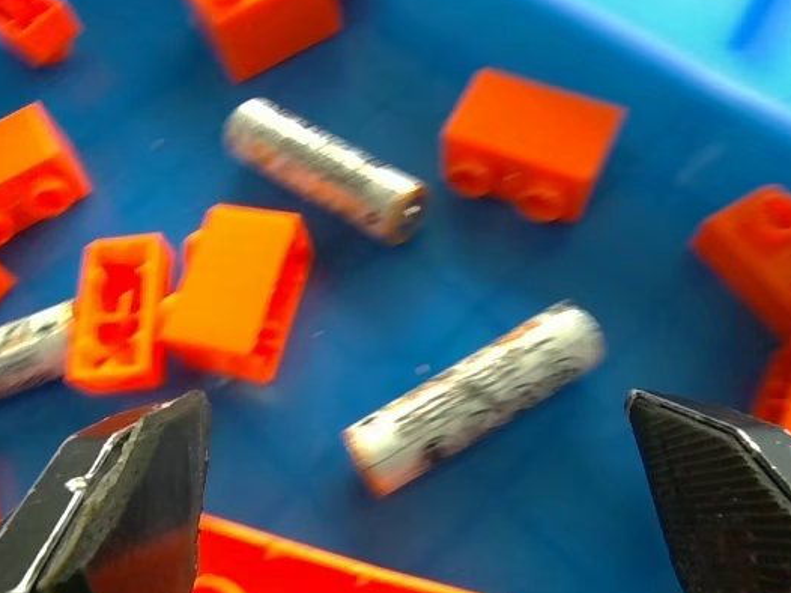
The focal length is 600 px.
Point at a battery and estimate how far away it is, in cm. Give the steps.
Location: (304, 158)
Edge pixels: (228, 120), (420, 220)
Apparent size = sqrt((420 - 228)^2 + (220 - 120)^2) = 216 px
Real size: about 5.0 cm
Depth = focal length * real size / apparent size = 600 * 5.0 / 216 = 13.9 cm
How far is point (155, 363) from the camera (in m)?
0.120
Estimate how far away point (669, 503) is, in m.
0.086
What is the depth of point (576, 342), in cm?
10.9
